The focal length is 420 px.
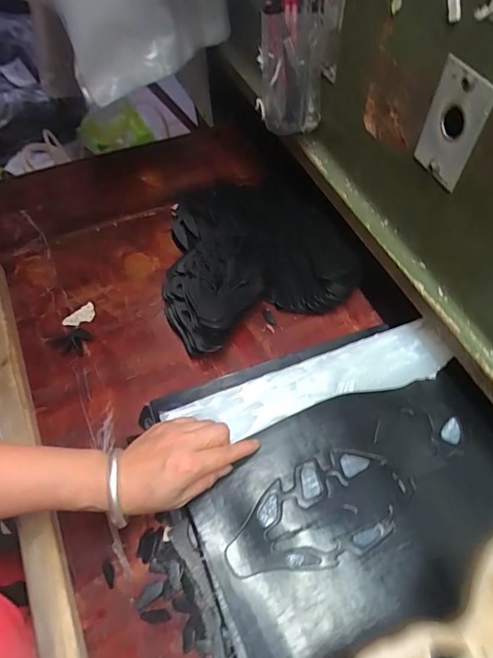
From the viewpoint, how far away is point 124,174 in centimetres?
74.6

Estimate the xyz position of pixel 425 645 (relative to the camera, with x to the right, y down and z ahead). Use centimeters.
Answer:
(10.7, 18.9, 23.3)

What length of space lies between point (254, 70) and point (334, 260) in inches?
16.61

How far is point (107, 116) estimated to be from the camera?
101.7 centimetres

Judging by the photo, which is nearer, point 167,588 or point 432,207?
point 167,588

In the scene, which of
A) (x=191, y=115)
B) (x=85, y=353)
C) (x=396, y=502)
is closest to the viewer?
(x=396, y=502)

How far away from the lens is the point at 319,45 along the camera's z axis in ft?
1.681

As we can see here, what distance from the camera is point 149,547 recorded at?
418mm

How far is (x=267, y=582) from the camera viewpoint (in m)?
0.350

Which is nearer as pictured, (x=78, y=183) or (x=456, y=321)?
(x=456, y=321)

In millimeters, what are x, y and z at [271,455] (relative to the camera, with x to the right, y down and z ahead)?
(26, 128, 416)

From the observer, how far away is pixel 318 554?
360 mm

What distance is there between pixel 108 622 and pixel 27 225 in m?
0.559

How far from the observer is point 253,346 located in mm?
547

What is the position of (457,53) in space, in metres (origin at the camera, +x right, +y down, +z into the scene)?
(0.171, -0.221, 0.350)

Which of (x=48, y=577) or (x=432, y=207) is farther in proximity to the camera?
(x=432, y=207)

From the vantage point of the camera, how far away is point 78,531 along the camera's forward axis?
1.401 feet

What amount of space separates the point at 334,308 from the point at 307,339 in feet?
0.186

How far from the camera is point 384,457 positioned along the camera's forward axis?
1.343 feet

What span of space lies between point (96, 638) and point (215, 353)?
318 millimetres

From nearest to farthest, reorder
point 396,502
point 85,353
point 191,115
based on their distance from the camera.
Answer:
point 396,502
point 85,353
point 191,115

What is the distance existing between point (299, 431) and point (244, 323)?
0.174 meters

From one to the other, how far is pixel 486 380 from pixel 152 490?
32.9 centimetres
